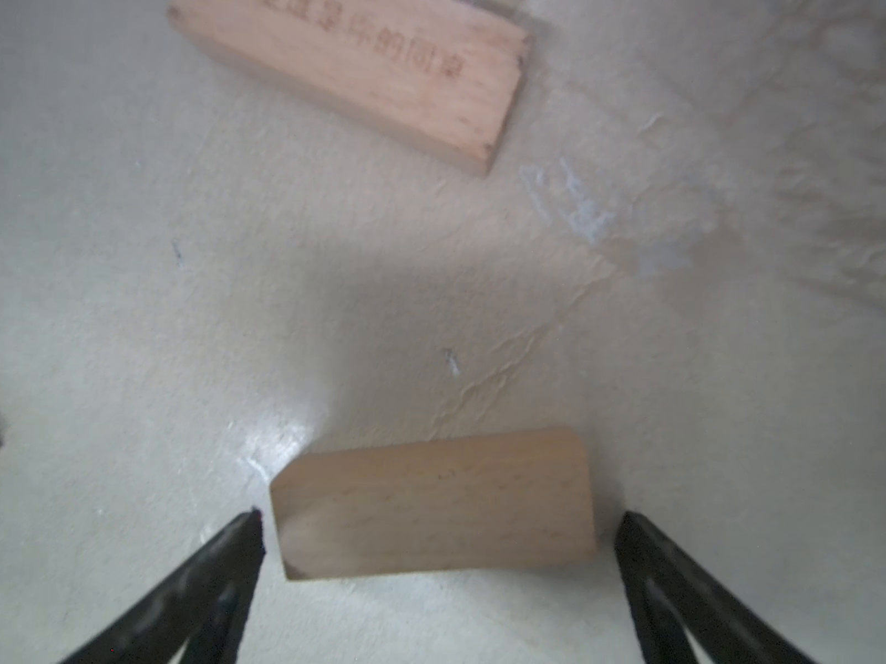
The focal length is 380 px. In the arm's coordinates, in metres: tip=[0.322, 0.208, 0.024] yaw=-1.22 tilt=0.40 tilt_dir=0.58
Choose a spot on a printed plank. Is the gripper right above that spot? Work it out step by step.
Printed plank: pixel (363, 75)
Where the gripper would land: (436, 540)
Error right in the picture ≈ -0.014 m
Error up in the picture ≈ 0.100 m
Picture right, in the arm's axes = (cos(yaw), sin(yaw)) = (cos(-1.22), sin(-1.22)) = (0.344, -0.939)
Picture up, in the arm's axes = (-sin(yaw), cos(yaw)) = (0.939, 0.344)
Move = error right × picture right + error up × picture up = -0.014 × (0.344, -0.939) + 0.100 × (0.939, 0.344) = (0.089, 0.048) m
New position = tip + move = (0.322, 0.208) + (0.089, 0.048) = (0.411, 0.256) m
Distance to move = √(0.089² + 0.048²) = 0.101 m
Lined up (within 0.02 m)? 0.101 ≥ 0.02, so no
